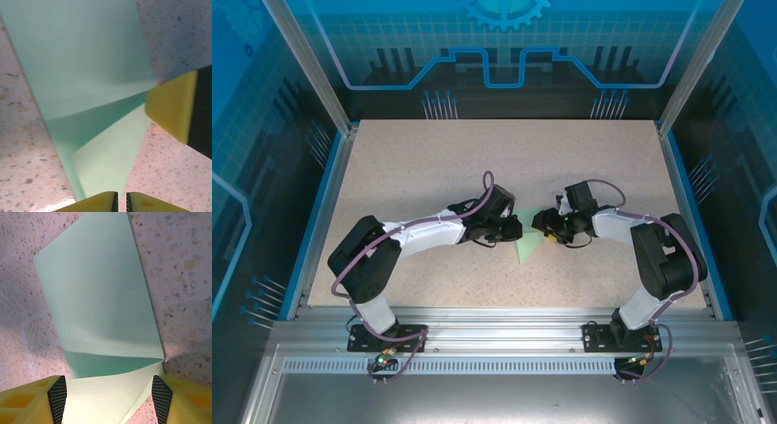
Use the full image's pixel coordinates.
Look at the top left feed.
How much farther forward along the gripper's pointing direction is the sheet at (81, 64) than the fingertips (millimetres)? Number only.
Answer:
83
Give the two-axis move, ignoring depth, that centers the gripper on the sheet at (81, 64). [millimetres] Number only. Positive means right and up.
Answer:
-29, +43
